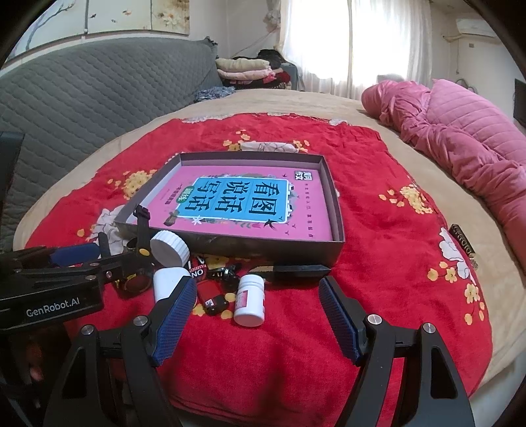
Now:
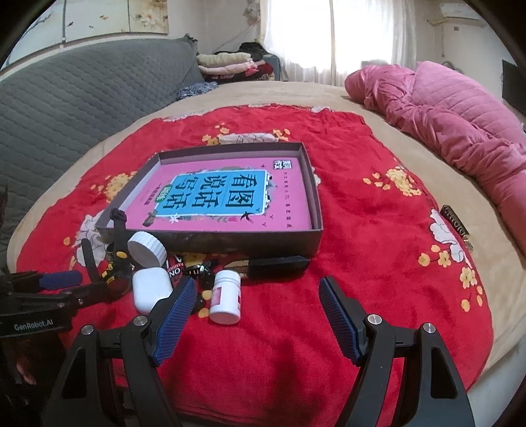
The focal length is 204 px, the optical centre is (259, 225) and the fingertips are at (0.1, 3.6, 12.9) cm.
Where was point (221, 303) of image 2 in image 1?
[247, 305]
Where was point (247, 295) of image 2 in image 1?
[271, 299]
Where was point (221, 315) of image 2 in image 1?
[247, 317]
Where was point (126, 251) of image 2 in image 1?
[149, 249]
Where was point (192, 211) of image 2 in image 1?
[215, 215]
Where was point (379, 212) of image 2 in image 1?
[393, 227]
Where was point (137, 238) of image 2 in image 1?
[162, 236]
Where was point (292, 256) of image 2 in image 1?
[314, 265]
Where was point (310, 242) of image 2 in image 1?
[330, 252]
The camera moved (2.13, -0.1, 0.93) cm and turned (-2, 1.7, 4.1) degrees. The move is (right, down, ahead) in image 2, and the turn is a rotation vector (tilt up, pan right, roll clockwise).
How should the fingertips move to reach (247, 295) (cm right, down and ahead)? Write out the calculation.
Match in image 1: (271, 299)
Lens distortion: small
Without the rotation = (271, 299) rotated by (2, -1.7, -4.1) degrees = (270, 290)
Shift in x = 270 - 247 = 23 px
Pixels from centre = 270 - 259 = 11 px
Depth = (focal length · move right - pixels from centre · move ahead) / shift = (204 · 2.13 - 11 · 0.93) / 23 = (434.52 - 10.23) / 23 = 424.29 / 23 = 18.4 cm
Right of the camera ≈ -1.1 cm
Down from the camera ≈ 6.7 cm
Offset = (right, down, depth) - fingertips = (-1.1, 6.7, 18.4) - (0.1, 3.6, 12.9) = (-1.2, 3.1, 5.5) cm
Between the fingers? no
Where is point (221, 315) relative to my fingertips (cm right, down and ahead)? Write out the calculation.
Match in image 1: (247, 317)
Lens distortion: too large to triangulate
Depth by eye ≈ 15.7 cm
Right of the camera ≈ -3.2 cm
Down from the camera ≈ 7.6 cm
Offset = (right, down, depth) - fingertips = (-3.2, 7.6, 15.7) - (0.1, 3.6, 12.9) = (-3.3, 4.0, 2.8) cm
Between the fingers? no
